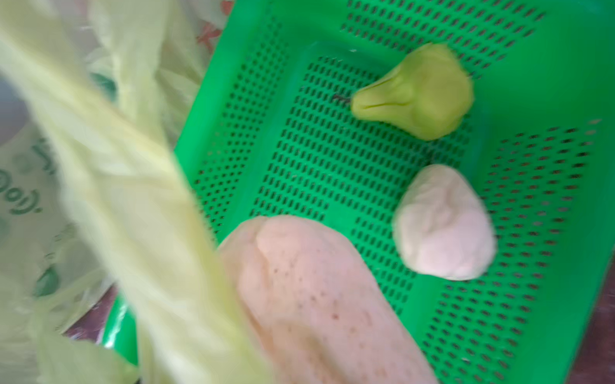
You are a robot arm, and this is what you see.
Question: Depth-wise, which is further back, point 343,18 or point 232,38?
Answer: point 343,18

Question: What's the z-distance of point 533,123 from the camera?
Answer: approx. 238mm

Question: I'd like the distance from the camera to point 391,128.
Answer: approx. 269mm

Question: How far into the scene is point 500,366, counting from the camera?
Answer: approx. 195mm

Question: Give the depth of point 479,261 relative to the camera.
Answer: approx. 205mm

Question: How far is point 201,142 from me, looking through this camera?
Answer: approx. 174mm

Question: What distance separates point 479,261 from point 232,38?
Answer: approx. 229mm

